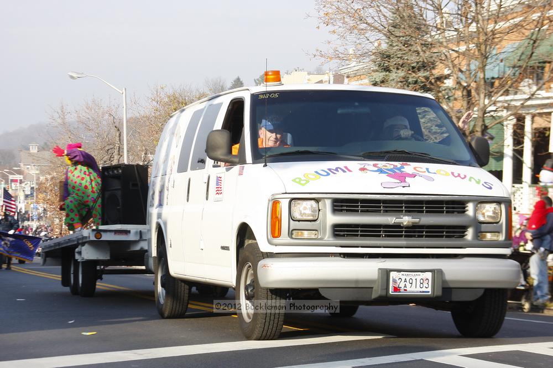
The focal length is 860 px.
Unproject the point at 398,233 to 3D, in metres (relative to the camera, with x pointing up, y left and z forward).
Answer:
(-0.41, -1.02, 7.16)

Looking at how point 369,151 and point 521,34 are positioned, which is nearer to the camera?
point 369,151

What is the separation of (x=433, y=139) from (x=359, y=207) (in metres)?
1.65

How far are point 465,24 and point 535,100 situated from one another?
7.99 m

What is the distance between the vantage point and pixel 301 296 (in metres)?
7.39

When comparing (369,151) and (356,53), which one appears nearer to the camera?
(369,151)

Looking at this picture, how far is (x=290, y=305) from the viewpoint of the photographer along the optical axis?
26.0ft

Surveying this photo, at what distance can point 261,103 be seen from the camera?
825cm

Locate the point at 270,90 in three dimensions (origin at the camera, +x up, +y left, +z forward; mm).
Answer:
(907, 56, 8336)

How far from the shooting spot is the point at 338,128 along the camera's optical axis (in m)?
8.09

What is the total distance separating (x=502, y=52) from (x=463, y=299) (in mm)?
13734

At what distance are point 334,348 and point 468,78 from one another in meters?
13.2

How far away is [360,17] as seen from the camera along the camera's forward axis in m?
19.5

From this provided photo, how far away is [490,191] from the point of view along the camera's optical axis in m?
7.46

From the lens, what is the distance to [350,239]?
23.1ft

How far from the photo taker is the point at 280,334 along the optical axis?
8.16 meters

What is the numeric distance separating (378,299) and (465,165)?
172 centimetres

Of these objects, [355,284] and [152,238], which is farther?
[152,238]

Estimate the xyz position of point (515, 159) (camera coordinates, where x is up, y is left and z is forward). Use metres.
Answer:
(0.90, -8.67, 31.16)

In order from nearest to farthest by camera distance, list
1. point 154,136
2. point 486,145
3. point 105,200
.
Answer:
point 486,145 < point 105,200 < point 154,136

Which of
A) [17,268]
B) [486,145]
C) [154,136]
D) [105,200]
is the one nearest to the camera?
[486,145]

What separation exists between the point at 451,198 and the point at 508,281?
0.86m

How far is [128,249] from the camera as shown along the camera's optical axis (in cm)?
1334
